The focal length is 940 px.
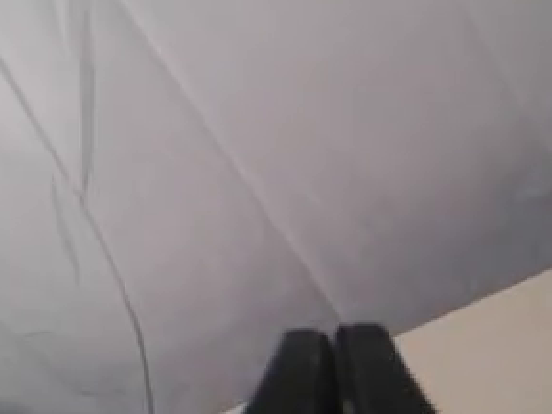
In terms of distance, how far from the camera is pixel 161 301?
2.988 feet

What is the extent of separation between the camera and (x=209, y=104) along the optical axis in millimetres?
802

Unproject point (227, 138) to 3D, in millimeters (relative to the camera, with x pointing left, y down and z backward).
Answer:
(42, -59, -817)

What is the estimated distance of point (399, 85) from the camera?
0.776 m

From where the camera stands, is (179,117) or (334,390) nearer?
(334,390)

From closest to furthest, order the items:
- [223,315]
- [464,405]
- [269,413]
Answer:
[269,413], [464,405], [223,315]

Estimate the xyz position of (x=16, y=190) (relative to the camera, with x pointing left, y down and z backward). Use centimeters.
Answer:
(23.1, -1.5, -86.1)

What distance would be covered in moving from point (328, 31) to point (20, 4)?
0.822 ft

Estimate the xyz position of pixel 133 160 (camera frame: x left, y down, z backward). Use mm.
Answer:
(125, -42, -837)

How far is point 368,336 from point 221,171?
2.383 ft

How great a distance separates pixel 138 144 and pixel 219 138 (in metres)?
0.071

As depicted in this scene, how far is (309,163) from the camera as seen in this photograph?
0.821m

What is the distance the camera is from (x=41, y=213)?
871 mm

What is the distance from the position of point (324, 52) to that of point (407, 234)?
7.33 inches

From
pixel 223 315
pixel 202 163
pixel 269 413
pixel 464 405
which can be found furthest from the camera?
pixel 223 315

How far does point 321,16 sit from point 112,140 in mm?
216

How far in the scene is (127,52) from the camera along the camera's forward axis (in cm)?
78.4

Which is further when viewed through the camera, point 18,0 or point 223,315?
point 223,315

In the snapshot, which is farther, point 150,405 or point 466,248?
point 150,405

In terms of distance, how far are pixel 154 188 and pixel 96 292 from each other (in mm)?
130

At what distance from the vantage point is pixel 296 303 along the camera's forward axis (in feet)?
2.939

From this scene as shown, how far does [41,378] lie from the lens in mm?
971

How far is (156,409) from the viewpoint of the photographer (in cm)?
97.5
